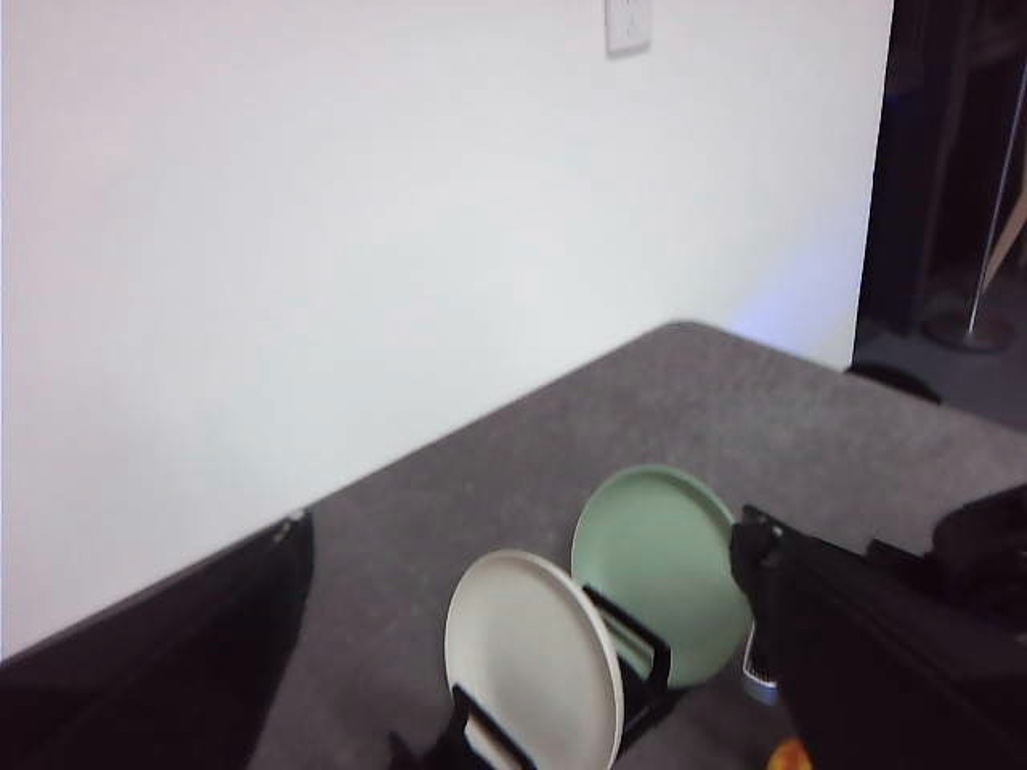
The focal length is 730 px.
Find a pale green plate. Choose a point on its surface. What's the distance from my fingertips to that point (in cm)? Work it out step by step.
Where the fingertips would meet: pixel (525, 533), depth ≈ 13.3 cm
Pale green plate: pixel (653, 528), depth ≈ 70.9 cm
Forward = object depth - fingertip depth = 70.9 - 13.3 = 57.6 cm
Right of the fingertips ≈ 12.5 cm
Down from the fingertips ≈ 11.2 cm
Distance = sqrt(forward^2 + right^2 + down^2) = sqrt(57.6^2 + 12.5^2 + 11.2^2) = 60.0 cm
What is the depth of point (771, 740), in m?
0.63
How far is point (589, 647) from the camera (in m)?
0.57
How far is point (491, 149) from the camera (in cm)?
94.2
